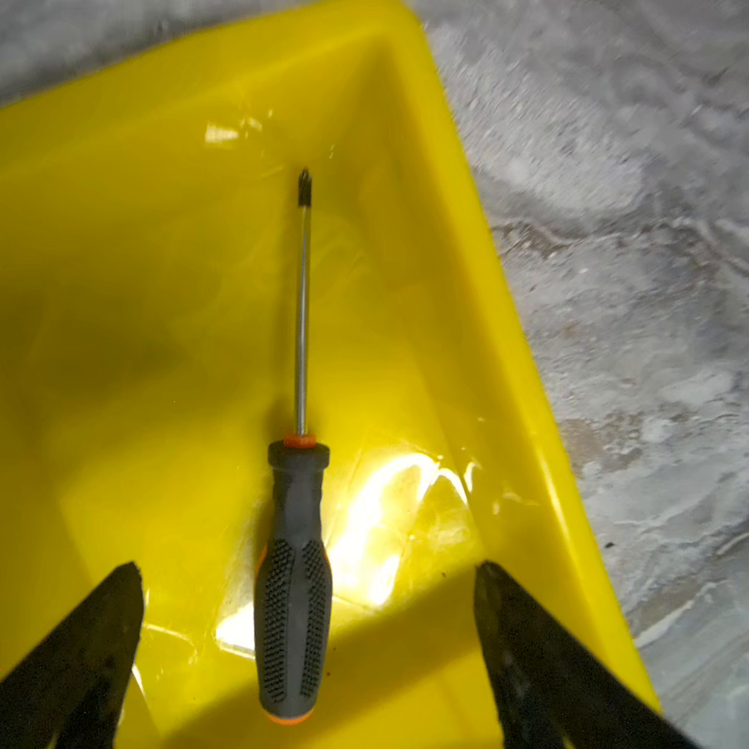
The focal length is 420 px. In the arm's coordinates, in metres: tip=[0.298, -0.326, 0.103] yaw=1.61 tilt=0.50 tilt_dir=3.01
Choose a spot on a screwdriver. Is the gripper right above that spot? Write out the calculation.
Screwdriver: at (294, 583)
Going straight down, the gripper lands at: (295, 509)
Error right in the image ≈ -0.001 m
Error up in the image ≈ -0.024 m
Image right, in the arm's axes = (cos(yaw), sin(yaw)) = (cos(1.61), sin(1.61)) = (-0.039, 0.999)
Image up, in the arm's axes = (-sin(yaw), cos(yaw)) = (-0.999, -0.039)
Move = error right × image right + error up × image up = -0.001 × (-0.039, 0.999) + (-0.024) × (-0.999, -0.039) = (0.024, 0.000) m
Goal = tip + move = (0.298, -0.326) + (0.024, 0.000) = (0.322, -0.326) m
Length of the move = √(0.024² + 0.000²) = 0.024 m
Lined up (within 0.02 m)? 0.024 ≥ 0.02, so no
